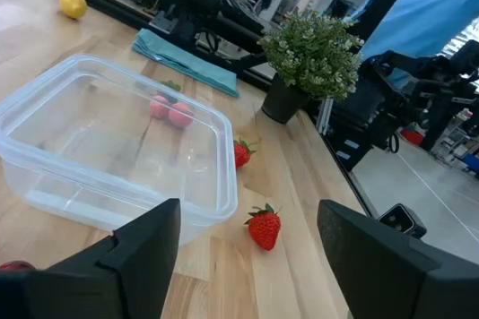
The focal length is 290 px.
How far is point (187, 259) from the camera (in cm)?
24.7
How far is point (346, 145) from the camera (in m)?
0.835
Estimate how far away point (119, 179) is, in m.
0.192
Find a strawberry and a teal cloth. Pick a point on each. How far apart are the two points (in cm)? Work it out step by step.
Strawberry: at (264, 223), depth: about 29.3 cm
Teal cloth: at (151, 45), depth: about 57.1 cm
Difference in the image plane: about 34.5 cm
Depth difference = 57.1 - 29.3 = 27.8 cm
Distance = sqrt(difference in the image plane^2 + depth difference^2) = sqrt(34.5^2 + 27.8^2) = 44.3 cm
